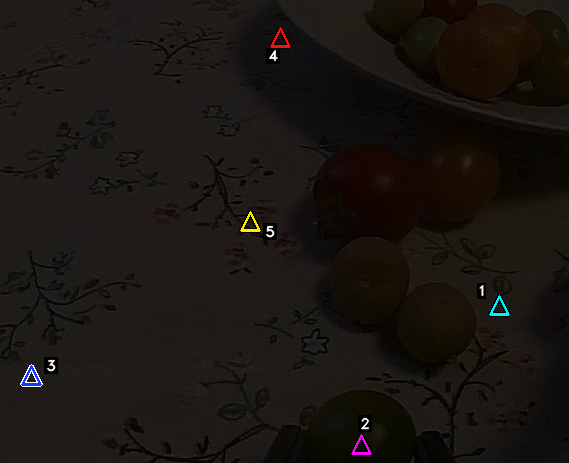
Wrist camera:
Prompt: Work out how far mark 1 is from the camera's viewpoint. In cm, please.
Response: 21.7 centimetres

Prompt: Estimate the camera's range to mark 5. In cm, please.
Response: 23.7 centimetres

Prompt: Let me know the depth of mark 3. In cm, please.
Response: 18.6 centimetres

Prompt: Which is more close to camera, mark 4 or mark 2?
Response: mark 2

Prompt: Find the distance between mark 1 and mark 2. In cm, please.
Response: 10.0 centimetres

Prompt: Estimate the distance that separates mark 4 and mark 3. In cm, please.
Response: 21.6 centimetres

